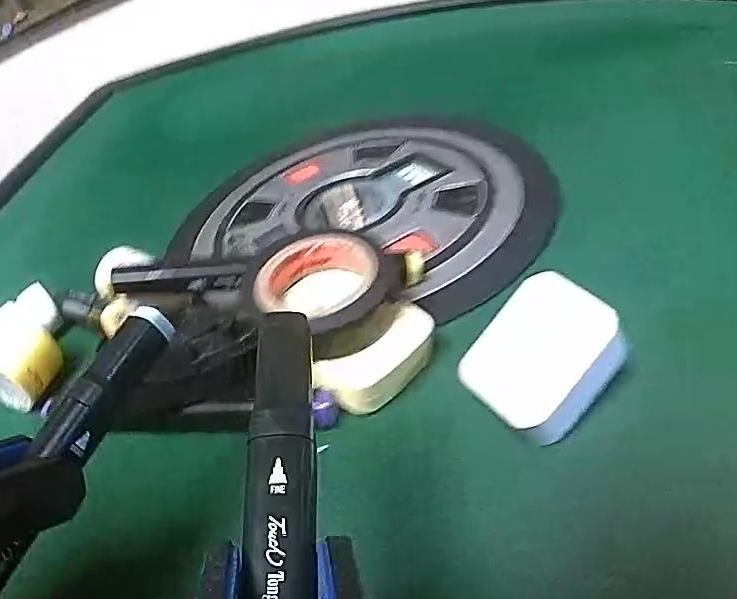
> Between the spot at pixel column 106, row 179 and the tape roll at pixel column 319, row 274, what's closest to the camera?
The tape roll at pixel column 319, row 274 sits closer.
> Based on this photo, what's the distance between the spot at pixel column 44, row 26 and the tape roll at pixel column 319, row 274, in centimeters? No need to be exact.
149 centimeters or so.
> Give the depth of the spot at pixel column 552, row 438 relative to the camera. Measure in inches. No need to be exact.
Approximately 8 inches.
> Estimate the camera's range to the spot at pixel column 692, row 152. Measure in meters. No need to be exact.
Roughly 0.33 meters from the viewpoint.
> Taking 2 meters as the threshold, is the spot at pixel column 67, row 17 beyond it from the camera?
no
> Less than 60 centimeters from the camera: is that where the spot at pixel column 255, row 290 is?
yes
